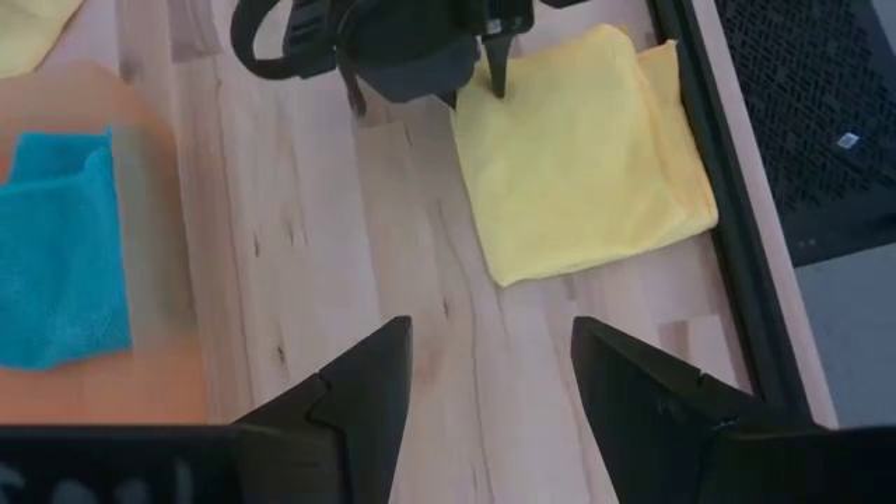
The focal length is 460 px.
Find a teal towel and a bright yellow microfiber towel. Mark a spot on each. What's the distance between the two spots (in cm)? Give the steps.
Teal towel: pixel (63, 303), depth ≈ 30.7 cm
Bright yellow microfiber towel: pixel (585, 181), depth ≈ 29.7 cm
Difference across the image ≈ 36.3 cm
Depth difference = 30.7 - 29.7 = 1.0 cm
Straight-line distance = √(difference across the image² + depth difference²) = √(36.3² + 1.0²) = 36.3 cm
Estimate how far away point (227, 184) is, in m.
0.33
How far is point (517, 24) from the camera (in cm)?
24.4
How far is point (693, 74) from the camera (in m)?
0.30
